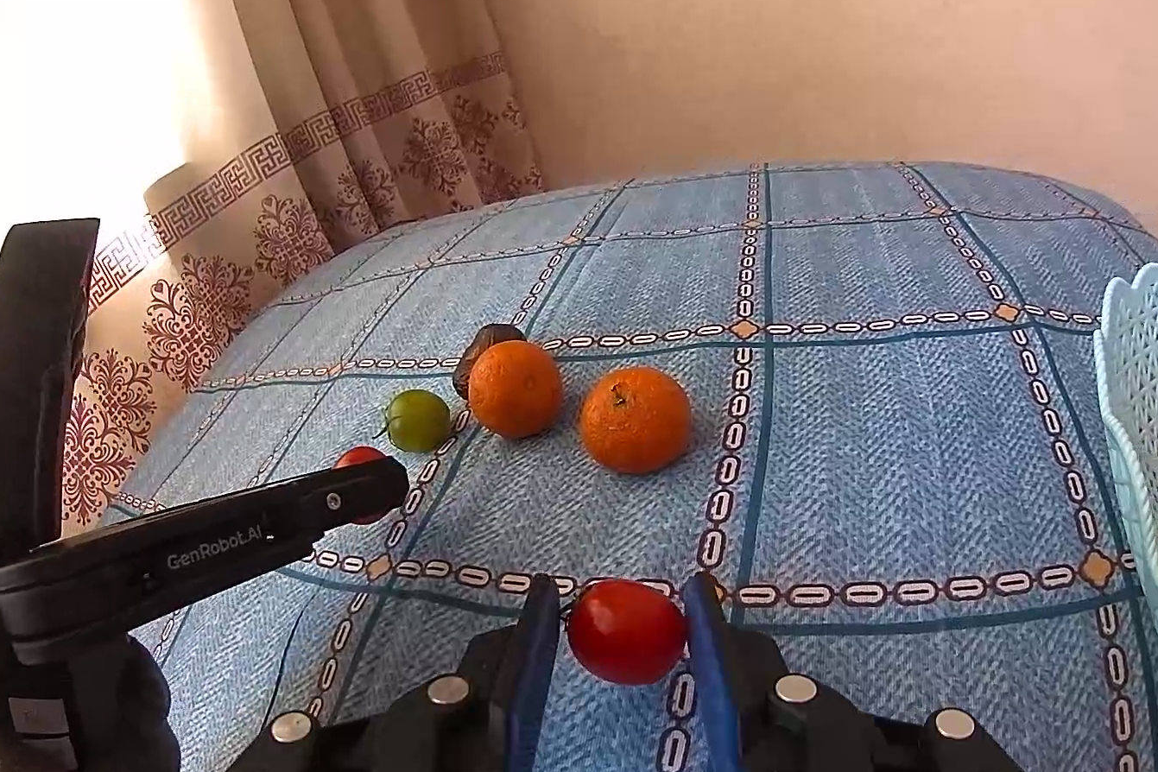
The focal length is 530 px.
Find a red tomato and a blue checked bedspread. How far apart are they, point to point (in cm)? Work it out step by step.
Red tomato: pixel (624, 629), depth ≈ 11.3 cm
Blue checked bedspread: pixel (893, 485), depth ≈ 15.8 cm
Offset across the image ≈ 9.3 cm
Depth offset = 15.8 − 11.3 = 4.5 cm
Distance = √(offset across the image² + depth offset²) = √(9.3² + 4.5²) = 10.3 cm
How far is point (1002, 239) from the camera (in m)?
0.231
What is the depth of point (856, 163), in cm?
37.8
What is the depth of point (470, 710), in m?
0.073
